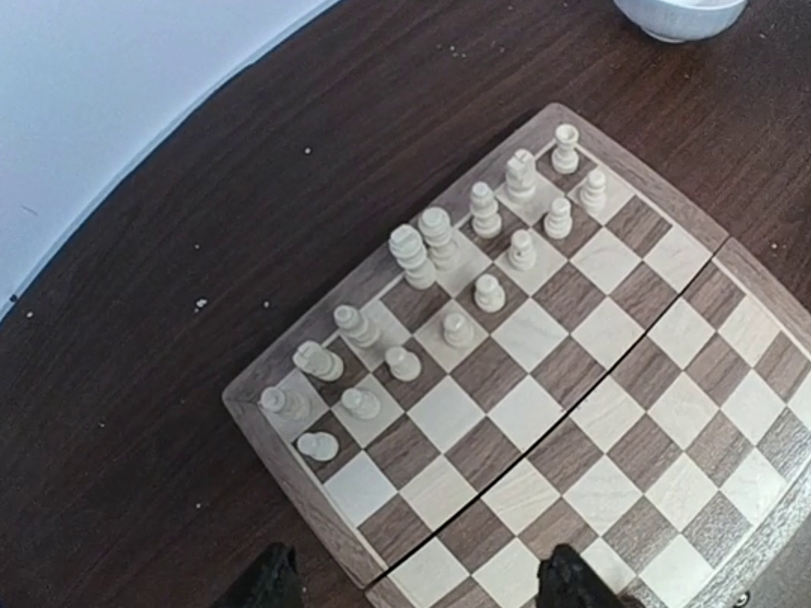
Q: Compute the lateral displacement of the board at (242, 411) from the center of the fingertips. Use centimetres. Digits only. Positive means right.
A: -10.4
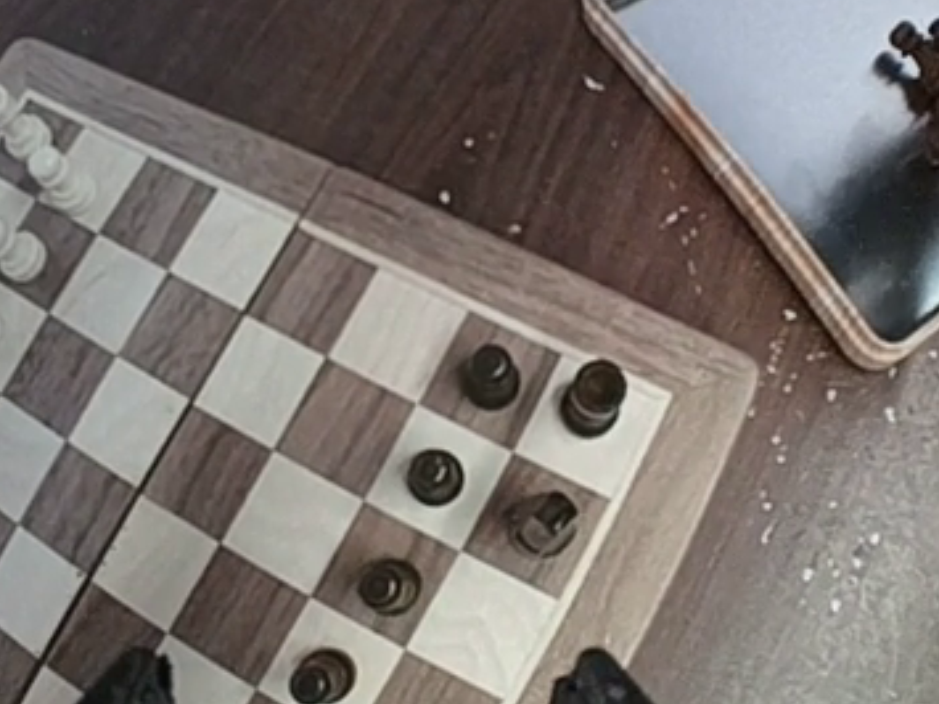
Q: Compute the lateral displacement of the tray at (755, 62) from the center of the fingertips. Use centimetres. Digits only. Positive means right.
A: 13.9
